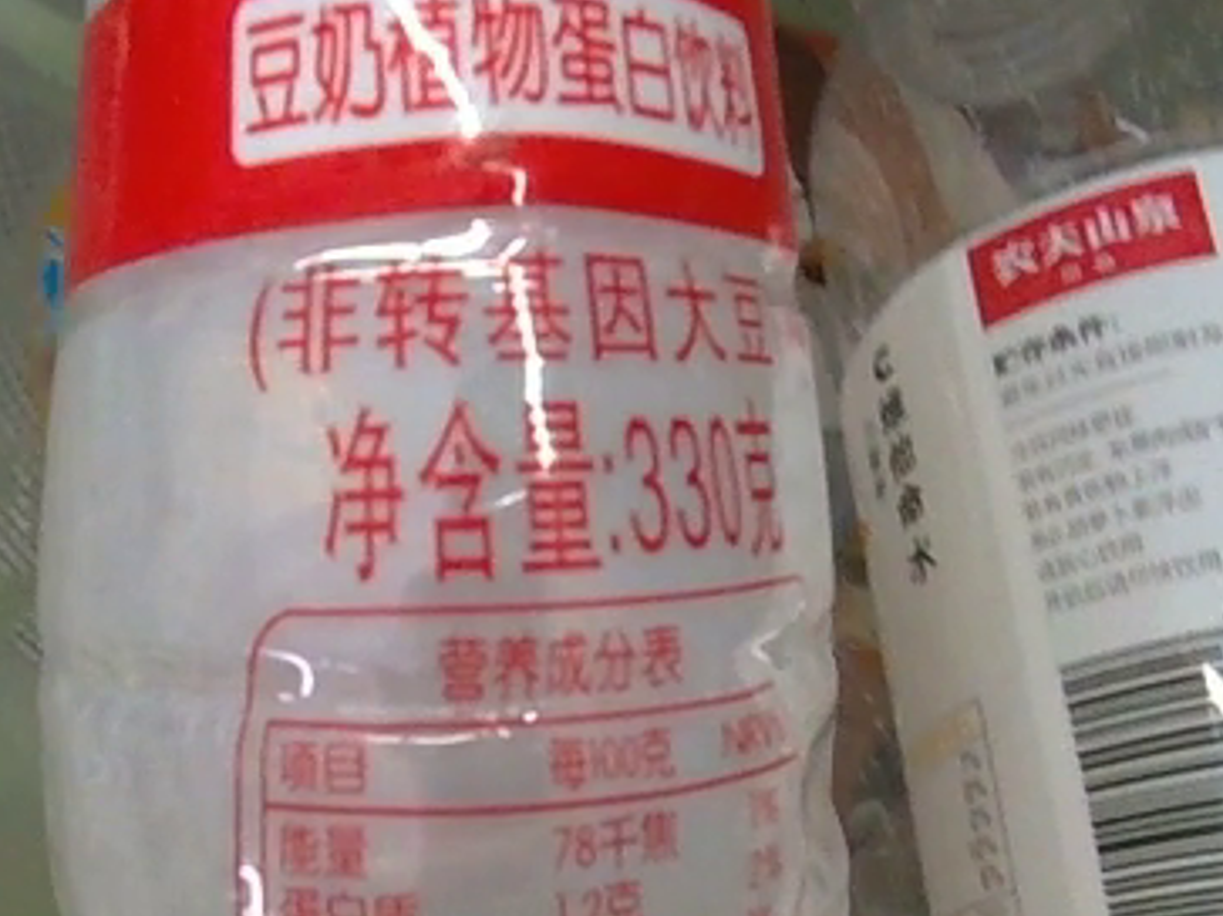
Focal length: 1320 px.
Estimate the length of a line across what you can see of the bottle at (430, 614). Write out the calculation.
True span ≈ 4.4 cm
Opposite edges: (42, 627), (826, 601)
Span in the image = √((826 − 42)² + (627 − 601)²) = 784 px
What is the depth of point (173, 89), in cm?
6.7
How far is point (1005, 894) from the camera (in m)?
0.119
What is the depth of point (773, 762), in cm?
6.9
